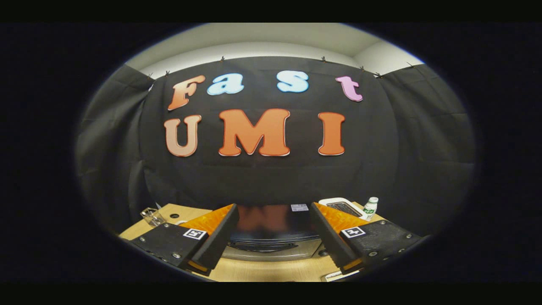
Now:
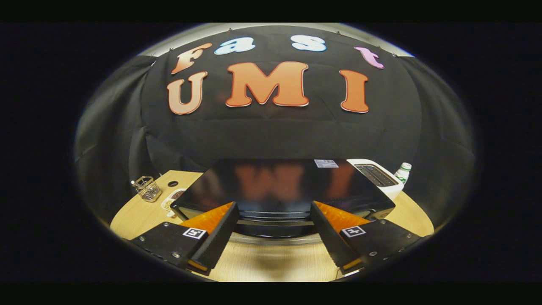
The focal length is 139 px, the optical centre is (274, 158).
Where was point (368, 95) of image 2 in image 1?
[344, 136]
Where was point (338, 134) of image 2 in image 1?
[317, 177]
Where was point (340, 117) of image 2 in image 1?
[318, 161]
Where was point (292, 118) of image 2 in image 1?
[275, 166]
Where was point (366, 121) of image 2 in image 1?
[341, 161]
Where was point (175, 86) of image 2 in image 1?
[172, 125]
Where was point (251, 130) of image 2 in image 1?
[240, 176]
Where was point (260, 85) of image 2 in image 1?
[247, 136]
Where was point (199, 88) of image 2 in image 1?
[194, 132]
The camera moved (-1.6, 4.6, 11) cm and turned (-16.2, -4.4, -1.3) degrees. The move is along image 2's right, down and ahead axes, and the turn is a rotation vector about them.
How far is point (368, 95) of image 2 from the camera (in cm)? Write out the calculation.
In image 1: (344, 136)
Lens distortion: too large to triangulate
Estimated depth ≈ 50.3 cm
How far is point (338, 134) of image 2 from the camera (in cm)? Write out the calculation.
In image 1: (317, 177)
Lens distortion: too large to triangulate
Estimated depth ≈ 59.9 cm
